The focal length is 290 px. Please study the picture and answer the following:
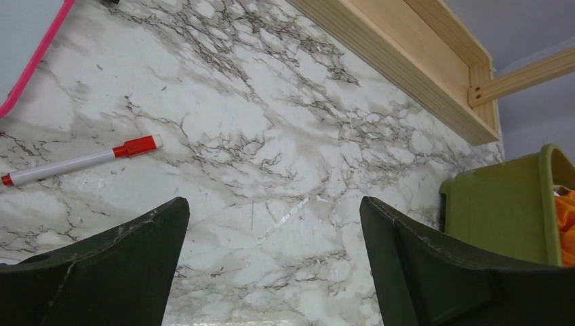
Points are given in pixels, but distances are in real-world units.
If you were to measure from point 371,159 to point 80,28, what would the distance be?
0.383m

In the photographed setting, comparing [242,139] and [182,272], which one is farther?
[242,139]

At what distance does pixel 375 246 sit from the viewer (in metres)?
0.126

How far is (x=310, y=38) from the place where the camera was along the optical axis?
428mm

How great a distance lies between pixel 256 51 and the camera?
0.365 meters

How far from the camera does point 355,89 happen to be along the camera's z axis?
0.463 m

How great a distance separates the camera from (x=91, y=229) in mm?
233

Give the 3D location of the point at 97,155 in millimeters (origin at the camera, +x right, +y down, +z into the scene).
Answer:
(-159, -9, 239)

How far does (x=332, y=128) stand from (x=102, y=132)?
0.277m

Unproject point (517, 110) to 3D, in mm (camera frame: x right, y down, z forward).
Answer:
(638, -157, 813)

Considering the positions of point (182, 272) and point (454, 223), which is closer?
point (182, 272)

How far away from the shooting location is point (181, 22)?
0.315 m

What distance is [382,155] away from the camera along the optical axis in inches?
18.45

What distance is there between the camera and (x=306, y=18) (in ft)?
1.414

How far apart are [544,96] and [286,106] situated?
79.4 cm

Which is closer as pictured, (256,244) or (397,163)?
(256,244)

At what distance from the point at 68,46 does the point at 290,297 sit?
322mm
